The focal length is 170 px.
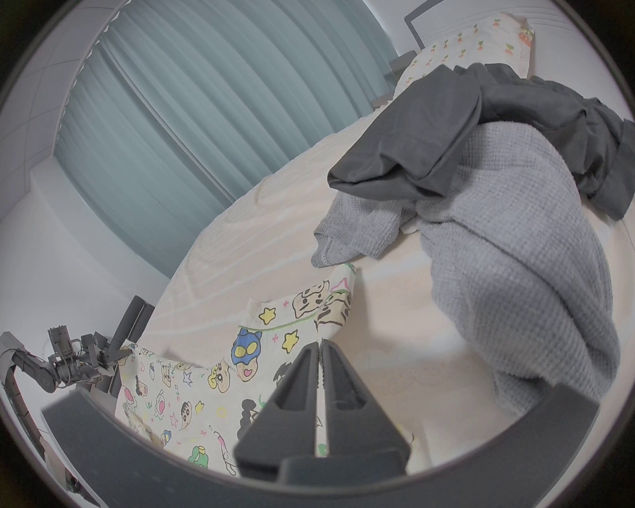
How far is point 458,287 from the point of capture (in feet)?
0.27

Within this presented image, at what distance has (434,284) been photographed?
0.11m

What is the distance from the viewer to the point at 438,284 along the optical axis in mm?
101

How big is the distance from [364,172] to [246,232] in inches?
17.07

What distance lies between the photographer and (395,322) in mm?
124

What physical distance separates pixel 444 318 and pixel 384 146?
124 millimetres

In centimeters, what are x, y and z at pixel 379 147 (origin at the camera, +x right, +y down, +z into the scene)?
(3.9, -6.7, 9.5)

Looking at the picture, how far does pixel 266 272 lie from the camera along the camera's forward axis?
273mm

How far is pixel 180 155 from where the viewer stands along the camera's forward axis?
3.437 feet

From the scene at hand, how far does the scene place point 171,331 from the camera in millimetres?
371

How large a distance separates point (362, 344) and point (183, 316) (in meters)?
0.47

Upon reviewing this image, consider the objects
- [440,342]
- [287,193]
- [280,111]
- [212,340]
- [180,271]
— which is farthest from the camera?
[280,111]

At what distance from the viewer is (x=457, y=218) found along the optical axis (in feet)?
0.28

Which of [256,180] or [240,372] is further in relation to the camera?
[256,180]

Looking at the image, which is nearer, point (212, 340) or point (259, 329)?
point (259, 329)

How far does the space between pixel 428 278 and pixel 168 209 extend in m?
2.00

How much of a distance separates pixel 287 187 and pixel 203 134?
1.12 meters

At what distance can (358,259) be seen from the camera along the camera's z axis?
18.5 centimetres

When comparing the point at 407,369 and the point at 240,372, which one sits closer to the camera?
the point at 407,369

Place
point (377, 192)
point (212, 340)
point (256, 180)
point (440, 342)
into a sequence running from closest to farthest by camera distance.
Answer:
point (440, 342), point (377, 192), point (212, 340), point (256, 180)

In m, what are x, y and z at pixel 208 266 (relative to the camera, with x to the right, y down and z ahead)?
(-0.346, 0.041, 0.497)

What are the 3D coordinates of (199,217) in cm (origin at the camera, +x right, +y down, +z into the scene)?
(-111.8, -34.8, 142.9)

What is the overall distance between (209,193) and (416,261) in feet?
5.35
